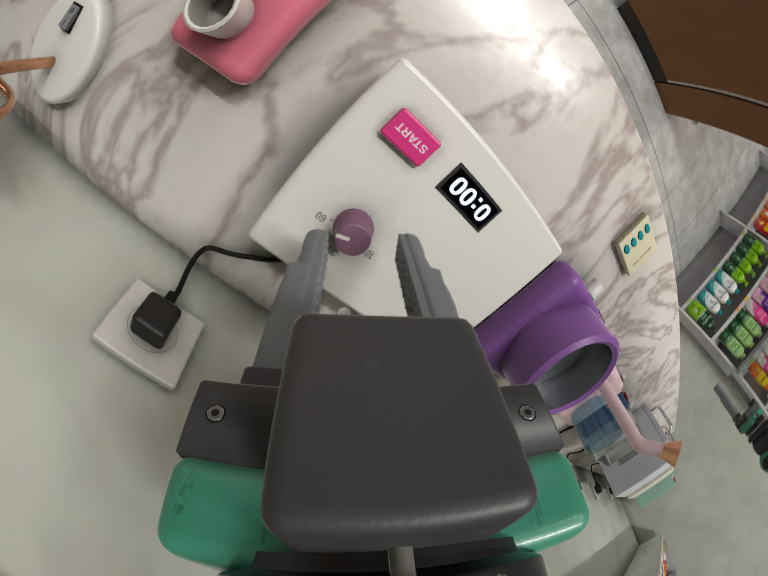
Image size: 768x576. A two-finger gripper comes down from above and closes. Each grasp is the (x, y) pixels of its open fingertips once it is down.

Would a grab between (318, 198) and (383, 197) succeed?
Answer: No

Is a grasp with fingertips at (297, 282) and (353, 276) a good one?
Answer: No

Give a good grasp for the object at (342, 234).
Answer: [[320, 227], [387, 227]]

